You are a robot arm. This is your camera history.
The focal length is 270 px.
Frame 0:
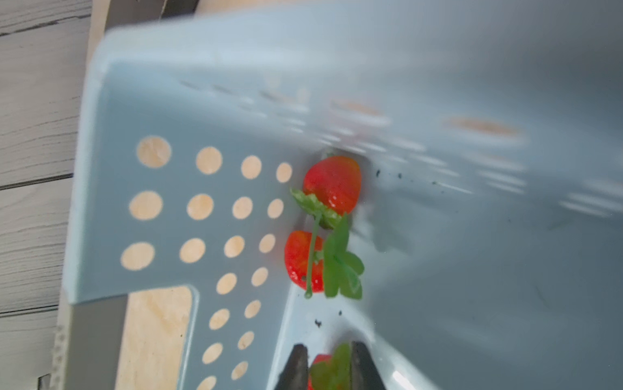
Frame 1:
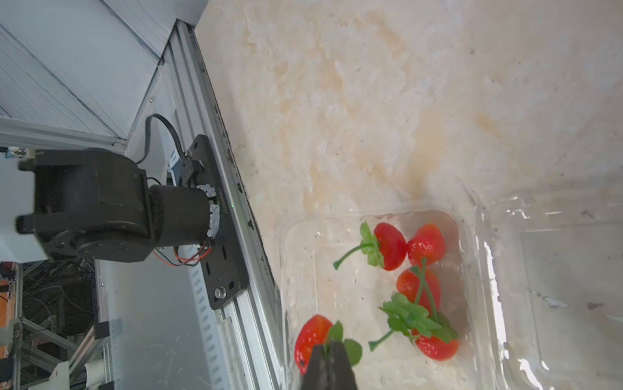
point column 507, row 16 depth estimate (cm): 14
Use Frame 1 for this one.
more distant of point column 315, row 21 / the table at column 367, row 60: point column 315, row 21
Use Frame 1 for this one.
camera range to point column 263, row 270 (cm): 28
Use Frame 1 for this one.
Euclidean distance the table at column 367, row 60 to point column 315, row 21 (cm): 7
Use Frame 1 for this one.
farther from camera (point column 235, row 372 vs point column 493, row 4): point column 235, row 372
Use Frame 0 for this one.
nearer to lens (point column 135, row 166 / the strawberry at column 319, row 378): point column 135, row 166
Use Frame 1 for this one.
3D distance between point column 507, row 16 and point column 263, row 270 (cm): 26
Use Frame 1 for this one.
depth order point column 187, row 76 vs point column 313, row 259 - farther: point column 187, row 76
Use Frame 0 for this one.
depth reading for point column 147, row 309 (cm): 25
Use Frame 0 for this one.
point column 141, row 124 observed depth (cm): 7
